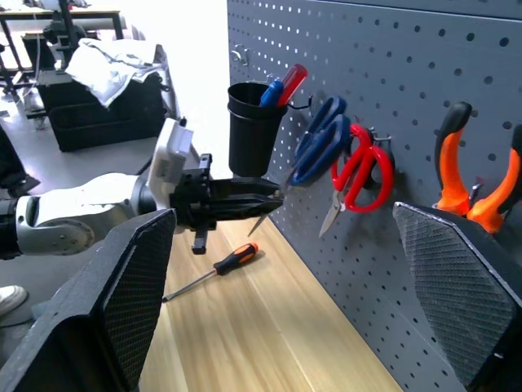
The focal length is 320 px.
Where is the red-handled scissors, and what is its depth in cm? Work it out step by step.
Position in the image: (354, 177)
Edge pixels: (331, 179), (392, 190)
Size in pixels = √((392 − 331)² + (190 − 179)²) = 62 px
Physical size ≈ 6.3 cm
Depth = focal length × physical size / size in pixels = 320 × 6.3 / 62 = 32.5 cm
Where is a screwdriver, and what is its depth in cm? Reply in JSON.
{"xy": [245, 252], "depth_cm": 54.8}
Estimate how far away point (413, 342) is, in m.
0.34
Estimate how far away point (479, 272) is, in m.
0.07
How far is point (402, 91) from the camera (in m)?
0.29
